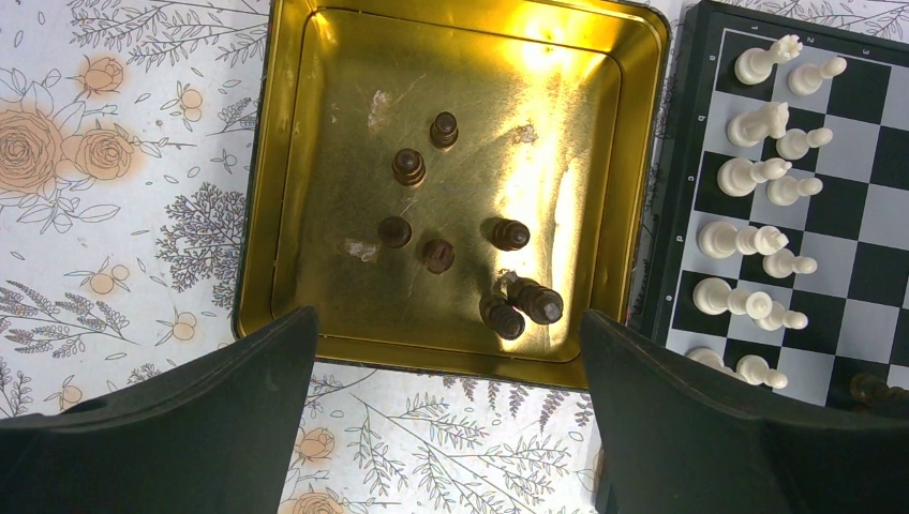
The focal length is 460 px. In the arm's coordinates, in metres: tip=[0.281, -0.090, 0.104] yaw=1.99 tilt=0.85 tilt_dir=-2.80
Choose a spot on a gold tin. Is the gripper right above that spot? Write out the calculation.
Gold tin: pixel (540, 70)
Going straight down, the gripper lands at: (437, 293)
Error right in the image: about 0.053 m
Error up in the image: about 0.117 m
Image right, in the arm's axes = (cos(yaw), sin(yaw)) = (cos(1.99), sin(1.99)) = (-0.407, 0.913)
Image up, in the arm's axes = (-sin(yaw), cos(yaw)) = (-0.913, -0.407)
Move = error right * image right + error up * image up = 0.053 * (-0.407, 0.913) + 0.117 * (-0.913, -0.407) = (-0.128, 0.001) m
New position = tip + move = (0.281, -0.090) + (-0.128, 0.001) = (0.153, -0.089) m
Distance to move = sqrt((-0.128)^2 + 0.001^2) = 0.128 m
Lined up (within 0.02 m)? 0.128 >= 0.02, so no
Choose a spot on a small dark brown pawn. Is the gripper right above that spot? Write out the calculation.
Small dark brown pawn: pixel (509, 238)
Going straight down, the gripper lands at: (437, 293)
Error right in the image: about 0.031 m
Error up in the image: about 0.028 m
Image right, in the arm's axes = (cos(yaw), sin(yaw)) = (cos(1.99), sin(1.99)) = (-0.407, 0.913)
Image up, in the arm's axes = (-sin(yaw), cos(yaw)) = (-0.913, -0.407)
Move = error right * image right + error up * image up = 0.031 * (-0.407, 0.913) + 0.028 * (-0.913, -0.407) = (-0.038, 0.017) m
New position = tip + move = (0.281, -0.090) + (-0.038, 0.017) = (0.243, -0.073) m
Distance to move = sqrt((-0.038)^2 + 0.017^2) = 0.042 m
Lined up (within 0.02 m)? 0.042 >= 0.02, so no
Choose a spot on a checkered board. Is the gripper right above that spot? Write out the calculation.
Checkered board: pixel (844, 225)
Going straight down, the gripper lands at: (437, 293)
Error right in the image: about 0.218 m
Error up in the image: about 0.037 m
Image right, in the arm's axes = (cos(yaw), sin(yaw)) = (cos(1.99), sin(1.99)) = (-0.407, 0.913)
Image up, in the arm's axes = (-sin(yaw), cos(yaw)) = (-0.913, -0.407)
Move = error right * image right + error up * image up = 0.218 * (-0.407, 0.913) + 0.037 * (-0.913, -0.407) = (-0.123, 0.184) m
New position = tip + move = (0.281, -0.090) + (-0.123, 0.184) = (0.158, 0.094) m
Distance to move = sqrt((-0.123)^2 + 0.184^2) = 0.221 m
Lined up (within 0.02 m)? 0.221 >= 0.02, so no
